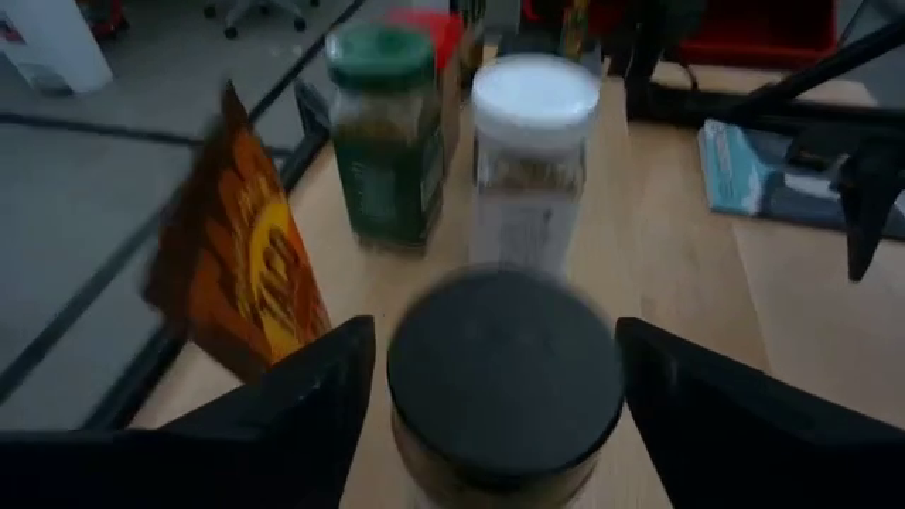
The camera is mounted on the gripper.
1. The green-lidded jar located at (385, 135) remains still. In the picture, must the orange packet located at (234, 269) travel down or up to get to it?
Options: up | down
up
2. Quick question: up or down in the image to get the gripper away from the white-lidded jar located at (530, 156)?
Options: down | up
down
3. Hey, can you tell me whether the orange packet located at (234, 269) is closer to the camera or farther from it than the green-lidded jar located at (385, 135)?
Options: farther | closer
closer
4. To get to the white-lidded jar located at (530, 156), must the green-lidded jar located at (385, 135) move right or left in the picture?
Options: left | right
right
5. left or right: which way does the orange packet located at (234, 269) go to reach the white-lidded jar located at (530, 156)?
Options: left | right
right
